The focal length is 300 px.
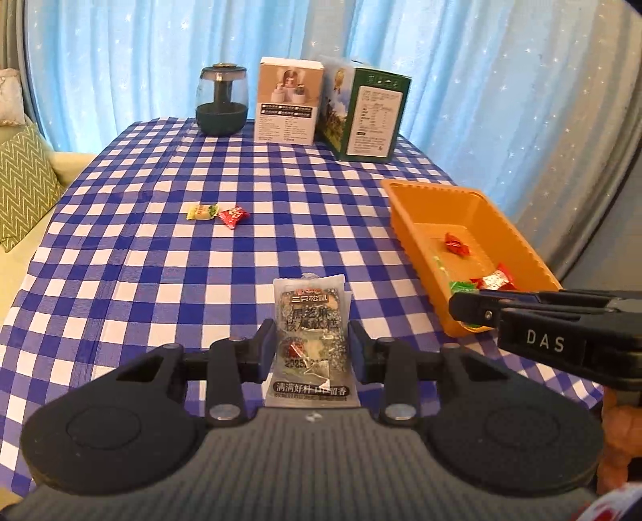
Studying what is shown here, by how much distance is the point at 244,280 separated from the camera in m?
0.342

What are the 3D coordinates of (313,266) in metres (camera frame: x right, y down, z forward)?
(0.001, 0.016, 0.376)

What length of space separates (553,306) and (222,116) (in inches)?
26.68

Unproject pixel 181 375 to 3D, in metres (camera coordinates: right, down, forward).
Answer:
(-0.041, 0.038, 0.081)

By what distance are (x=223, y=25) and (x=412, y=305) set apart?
0.914m

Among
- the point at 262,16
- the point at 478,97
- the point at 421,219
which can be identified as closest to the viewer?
the point at 421,219

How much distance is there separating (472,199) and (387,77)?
11.28 inches

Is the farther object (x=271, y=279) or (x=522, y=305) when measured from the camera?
(x=271, y=279)

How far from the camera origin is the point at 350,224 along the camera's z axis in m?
0.453

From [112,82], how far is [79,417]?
120.8 centimetres

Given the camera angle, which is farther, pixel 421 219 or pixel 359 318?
pixel 421 219

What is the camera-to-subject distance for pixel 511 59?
644mm

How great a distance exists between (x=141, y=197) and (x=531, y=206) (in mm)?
1385

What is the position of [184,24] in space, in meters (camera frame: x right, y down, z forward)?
(-0.407, -0.728, 0.678)

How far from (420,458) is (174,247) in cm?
37.8

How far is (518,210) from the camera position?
1.078 metres

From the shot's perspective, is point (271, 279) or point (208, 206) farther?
point (208, 206)

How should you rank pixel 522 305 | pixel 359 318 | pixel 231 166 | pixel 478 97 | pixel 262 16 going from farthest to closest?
pixel 478 97
pixel 262 16
pixel 231 166
pixel 359 318
pixel 522 305

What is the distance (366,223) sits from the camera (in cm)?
46.2

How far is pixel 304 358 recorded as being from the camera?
0.456 ft

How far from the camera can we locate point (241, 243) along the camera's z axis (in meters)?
0.388

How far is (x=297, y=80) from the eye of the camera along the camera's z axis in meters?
0.556

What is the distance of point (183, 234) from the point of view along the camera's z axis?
0.383 m
